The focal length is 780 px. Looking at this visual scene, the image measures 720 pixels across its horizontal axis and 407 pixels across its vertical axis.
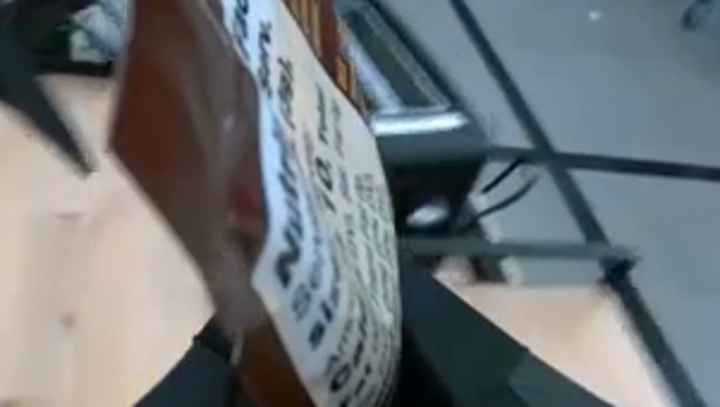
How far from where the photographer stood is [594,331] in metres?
0.441

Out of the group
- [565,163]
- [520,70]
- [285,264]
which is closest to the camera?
[285,264]

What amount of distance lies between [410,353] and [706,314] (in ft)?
6.675

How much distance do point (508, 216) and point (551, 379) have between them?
1.942 meters

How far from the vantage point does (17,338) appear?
482 millimetres

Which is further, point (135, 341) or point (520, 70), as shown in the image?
point (520, 70)

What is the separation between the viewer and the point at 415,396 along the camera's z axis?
0.260ft

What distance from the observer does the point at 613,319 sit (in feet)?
1.486

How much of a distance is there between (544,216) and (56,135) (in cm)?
185.9

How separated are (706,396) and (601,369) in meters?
1.480

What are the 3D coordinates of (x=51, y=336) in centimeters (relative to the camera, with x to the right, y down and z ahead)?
(-20.1, 8.7, 49.1)

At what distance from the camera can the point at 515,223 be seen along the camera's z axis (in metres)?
1.969

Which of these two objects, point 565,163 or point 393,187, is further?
point 565,163

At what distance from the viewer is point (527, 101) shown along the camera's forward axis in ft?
7.956

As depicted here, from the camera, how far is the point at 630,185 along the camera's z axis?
2252 mm

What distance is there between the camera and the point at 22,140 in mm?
604

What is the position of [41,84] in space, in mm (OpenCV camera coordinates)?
(-110, -41, 255)
